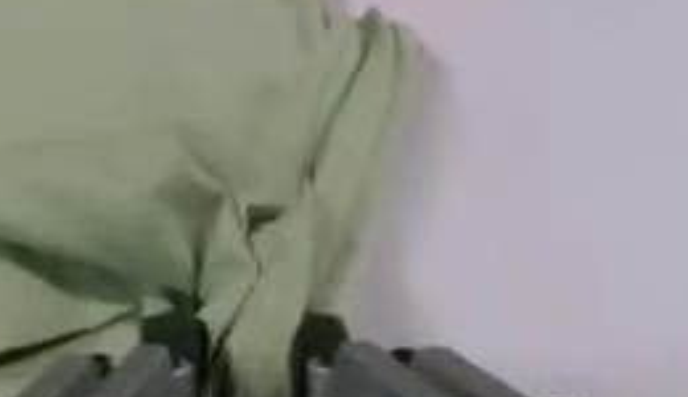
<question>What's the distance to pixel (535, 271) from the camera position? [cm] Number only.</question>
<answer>25.4</answer>
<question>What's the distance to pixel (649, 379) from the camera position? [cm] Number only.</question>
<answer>23.0</answer>
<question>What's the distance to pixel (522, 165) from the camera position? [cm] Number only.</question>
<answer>29.4</answer>
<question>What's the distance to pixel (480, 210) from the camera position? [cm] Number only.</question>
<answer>27.3</answer>
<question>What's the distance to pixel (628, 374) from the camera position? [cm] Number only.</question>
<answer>23.0</answer>
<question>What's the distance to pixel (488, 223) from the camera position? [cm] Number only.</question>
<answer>26.9</answer>
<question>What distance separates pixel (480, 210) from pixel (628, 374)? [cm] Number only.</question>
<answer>6.5</answer>
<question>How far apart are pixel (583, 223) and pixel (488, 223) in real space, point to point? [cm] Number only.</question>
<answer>2.8</answer>
